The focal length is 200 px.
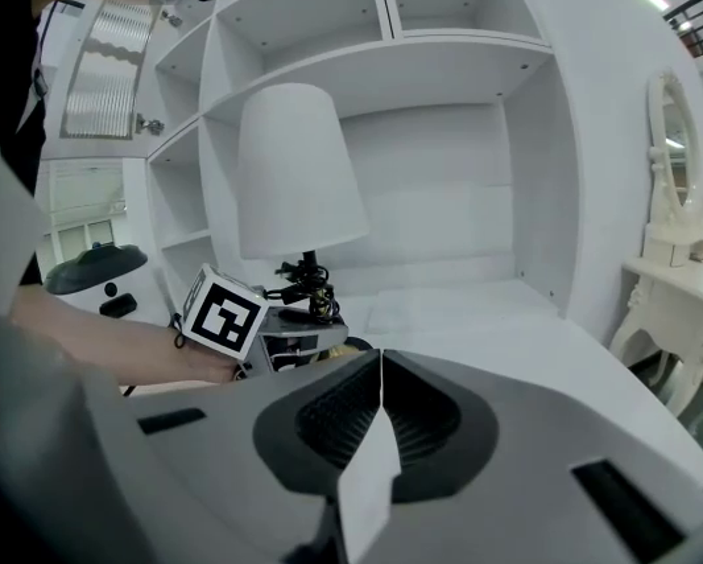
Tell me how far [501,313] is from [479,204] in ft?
0.815

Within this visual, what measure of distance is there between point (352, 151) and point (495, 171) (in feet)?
1.089

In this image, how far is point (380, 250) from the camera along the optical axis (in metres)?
0.472

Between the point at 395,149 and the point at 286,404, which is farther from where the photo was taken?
the point at 395,149

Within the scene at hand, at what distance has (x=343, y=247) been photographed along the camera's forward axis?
497mm

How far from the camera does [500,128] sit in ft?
0.952

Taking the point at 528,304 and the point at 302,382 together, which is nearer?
the point at 302,382

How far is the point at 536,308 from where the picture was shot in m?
0.291

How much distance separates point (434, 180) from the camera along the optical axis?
0.379m

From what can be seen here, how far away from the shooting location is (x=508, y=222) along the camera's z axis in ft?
1.205

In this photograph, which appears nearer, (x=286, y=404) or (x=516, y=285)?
(x=286, y=404)

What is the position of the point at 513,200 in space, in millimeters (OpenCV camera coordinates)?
(371, -185, 344)

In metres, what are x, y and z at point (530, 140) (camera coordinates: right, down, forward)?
(0.333, -0.264, 0.228)

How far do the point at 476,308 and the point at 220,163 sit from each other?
0.553 metres

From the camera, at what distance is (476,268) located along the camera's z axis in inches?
16.55

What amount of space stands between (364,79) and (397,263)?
0.383 metres

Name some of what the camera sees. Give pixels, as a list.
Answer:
- mirror (669, 164)
- lamp (297, 176)

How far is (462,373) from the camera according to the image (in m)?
0.075
